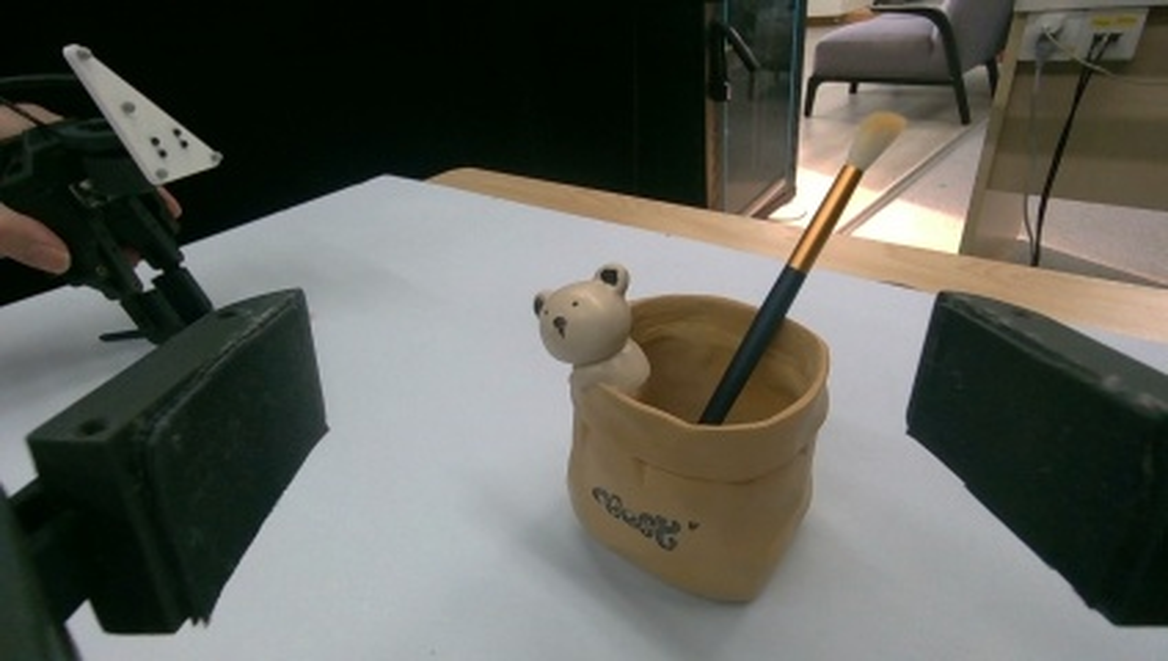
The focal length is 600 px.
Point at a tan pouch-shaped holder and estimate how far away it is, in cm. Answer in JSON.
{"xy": [701, 475], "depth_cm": 16.4}
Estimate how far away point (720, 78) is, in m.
1.486
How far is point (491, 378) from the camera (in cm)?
31.9
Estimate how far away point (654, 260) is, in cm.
42.0
